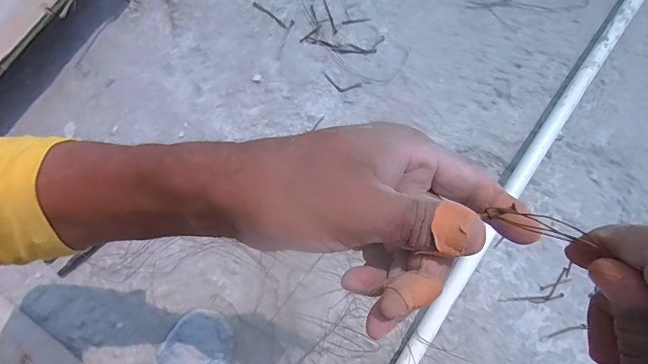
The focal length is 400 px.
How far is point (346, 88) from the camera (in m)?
0.668
